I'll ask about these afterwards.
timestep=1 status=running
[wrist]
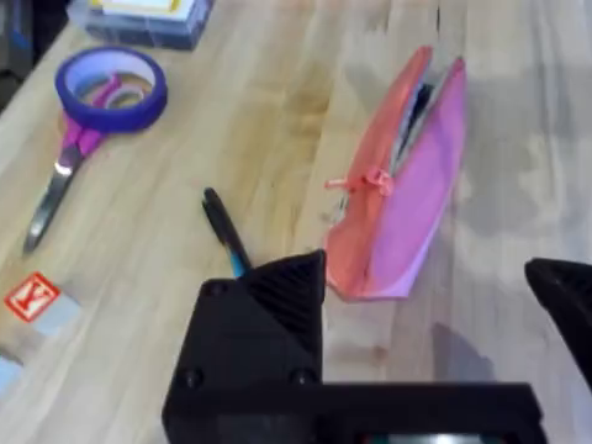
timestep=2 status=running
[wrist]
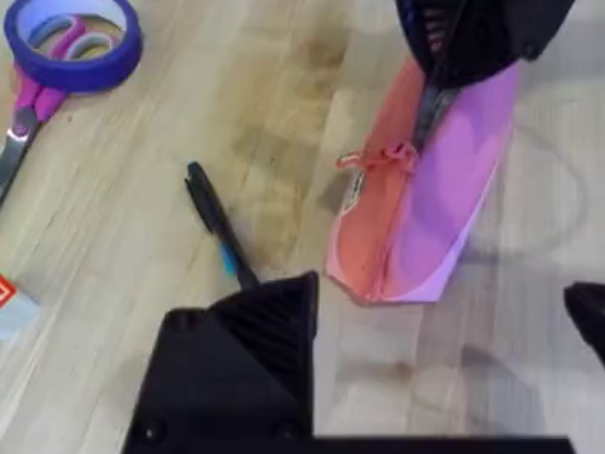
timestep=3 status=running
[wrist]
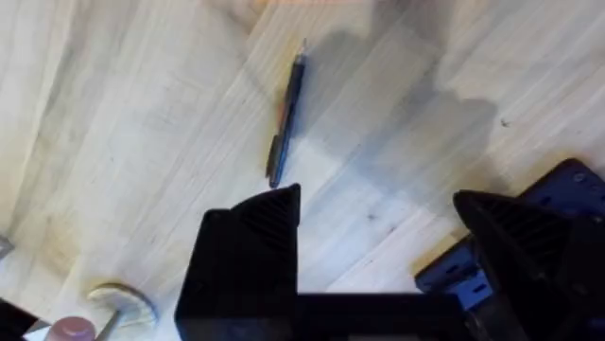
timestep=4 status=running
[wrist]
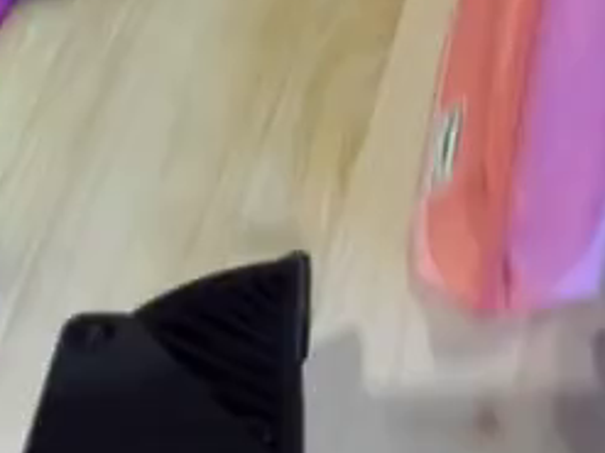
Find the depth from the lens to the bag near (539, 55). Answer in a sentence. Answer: The camera is separated from the bag near (539, 55) by 32.0 centimeters.
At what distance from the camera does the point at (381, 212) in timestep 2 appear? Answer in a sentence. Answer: The point at (381, 212) in timestep 2 has a depth from the camera of 29.7 centimeters.
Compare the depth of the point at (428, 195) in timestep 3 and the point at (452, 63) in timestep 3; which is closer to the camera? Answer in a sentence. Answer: Comparing the point at (428, 195) in timestep 3 with the point at (452, 63) in timestep 3, the nearer to the camera is the point at (452, 63) in timestep 3.
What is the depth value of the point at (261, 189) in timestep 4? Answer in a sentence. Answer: The distance between the lens and the point at (261, 189) in timestep 4 is 41.7 centimeters.
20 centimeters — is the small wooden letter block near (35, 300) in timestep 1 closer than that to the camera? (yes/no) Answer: no
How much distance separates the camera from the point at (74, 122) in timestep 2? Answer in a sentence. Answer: In camera coordinates, the point at (74, 122) in timestep 2 has a depth of 43.1 centimeters.
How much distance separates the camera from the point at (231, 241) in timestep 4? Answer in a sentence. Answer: The point at (231, 241) in timestep 4 sits 41.1 centimeters from the camera.
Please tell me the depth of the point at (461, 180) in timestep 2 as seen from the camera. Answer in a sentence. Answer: In camera coordinates, the point at (461, 180) in timestep 2 has a depth of 31.9 centimeters.
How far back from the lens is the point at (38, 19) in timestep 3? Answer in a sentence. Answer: The depth of the point at (38, 19) in timestep 3 is 31.4 centimeters.
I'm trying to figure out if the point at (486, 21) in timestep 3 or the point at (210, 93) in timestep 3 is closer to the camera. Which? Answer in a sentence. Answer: Checking the point at (486, 21) in timestep 3 against the point at (210, 93) in timestep 3, the one with less depth is the point at (486, 21) in timestep 3.
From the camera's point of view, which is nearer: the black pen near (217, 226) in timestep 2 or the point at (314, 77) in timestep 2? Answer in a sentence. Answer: Of the black pen near (217, 226) in timestep 2 and the point at (314, 77) in timestep 2, the shallower in depth is the black pen near (217, 226) in timestep 2.
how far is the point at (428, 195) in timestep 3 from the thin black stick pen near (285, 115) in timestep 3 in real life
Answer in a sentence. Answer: The thin black stick pen near (285, 115) in timestep 3 and the point at (428, 195) in timestep 3 sit about 16.0 centimeters from each other.
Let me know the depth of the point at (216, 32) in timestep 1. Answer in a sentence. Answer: The depth of the point at (216, 32) in timestep 1 is 52.5 centimeters.
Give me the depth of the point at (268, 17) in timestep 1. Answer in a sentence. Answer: The point at (268, 17) in timestep 1 lies at roughly 53.7 centimeters from the camera.
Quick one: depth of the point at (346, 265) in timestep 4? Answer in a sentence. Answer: The point at (346, 265) in timestep 4 appears at a camera distance of 39.8 centimeters.
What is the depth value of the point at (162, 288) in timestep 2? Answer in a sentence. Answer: The photo places the point at (162, 288) in timestep 2 at a depth of 36.6 centimeters.
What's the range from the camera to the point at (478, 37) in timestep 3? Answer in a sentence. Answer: The camera sees the point at (478, 37) in timestep 3 at a depth of 27.2 centimeters.
